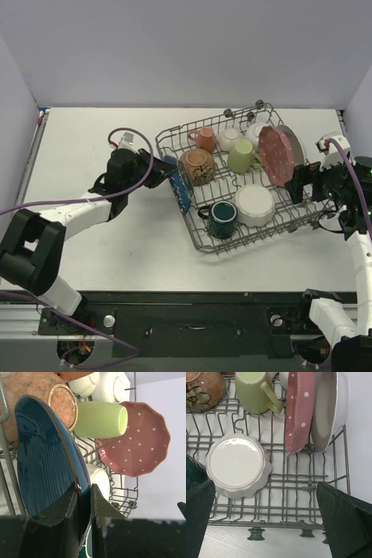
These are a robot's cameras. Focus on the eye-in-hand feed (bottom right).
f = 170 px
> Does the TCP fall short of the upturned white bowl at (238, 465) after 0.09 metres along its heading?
Yes
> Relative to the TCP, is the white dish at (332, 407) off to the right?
Yes
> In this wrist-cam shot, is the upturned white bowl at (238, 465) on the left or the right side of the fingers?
Left
